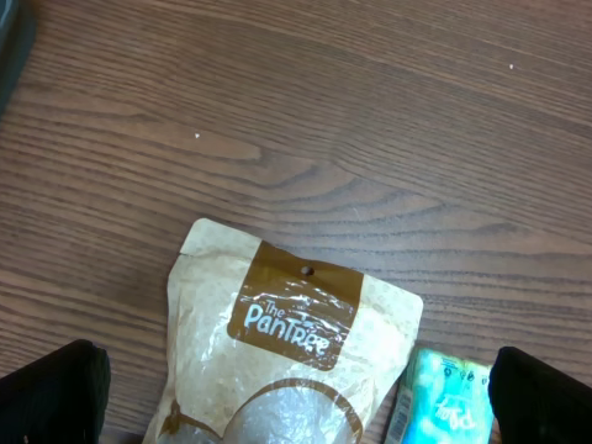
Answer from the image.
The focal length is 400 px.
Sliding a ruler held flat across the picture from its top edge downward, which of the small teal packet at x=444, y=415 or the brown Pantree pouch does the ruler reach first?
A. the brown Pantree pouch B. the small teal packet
A.

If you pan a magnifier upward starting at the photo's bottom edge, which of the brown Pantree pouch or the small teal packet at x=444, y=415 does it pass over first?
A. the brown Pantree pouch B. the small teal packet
B.

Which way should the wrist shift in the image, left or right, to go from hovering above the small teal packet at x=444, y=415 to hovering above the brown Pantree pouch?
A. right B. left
B.

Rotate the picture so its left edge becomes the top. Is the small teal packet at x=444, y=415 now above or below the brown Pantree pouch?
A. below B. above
A.

